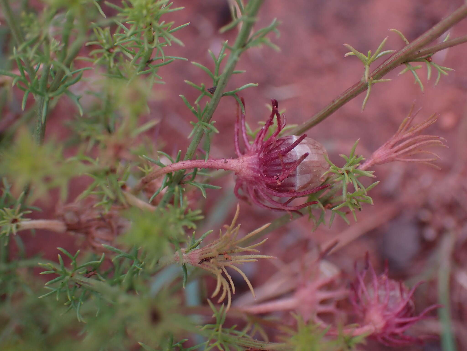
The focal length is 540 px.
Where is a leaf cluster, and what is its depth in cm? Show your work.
Location: (343, 183)
Endpoints: (315, 226), (363, 157)
Size in the image = sqrt((363 - 315)^2 + (226 - 157)^2) = 84 px
Physical size ≈ 1.0 cm
Depth = focal length * physical size / size in the image = 540 * 1.0 / 84 = 6.4 cm
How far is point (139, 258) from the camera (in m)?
0.067
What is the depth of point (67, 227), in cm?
8.1
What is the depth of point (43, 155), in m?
0.049
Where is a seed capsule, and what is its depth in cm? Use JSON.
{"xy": [303, 169], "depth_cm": 6.7}
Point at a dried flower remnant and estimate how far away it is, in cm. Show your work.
Location: (266, 166)
Endpoints: (142, 179), (328, 166)
Size in the image = sqrt((328 - 142)^2 + (179 - 166)^2) = 186 px
Physical size ≈ 2.3 cm
Depth = focal length * physical size / size in the image = 540 * 2.3 / 186 = 6.7 cm
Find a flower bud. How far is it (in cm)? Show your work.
Location: (386, 308)
Endpoints: (357, 272), (415, 342)
Size in the image = sqrt((415 - 357)^2 + (342 - 272)^2) = 91 px
Physical size ≈ 1.4 cm
Depth = focal length * physical size / size in the image = 540 * 1.4 / 91 = 8.3 cm
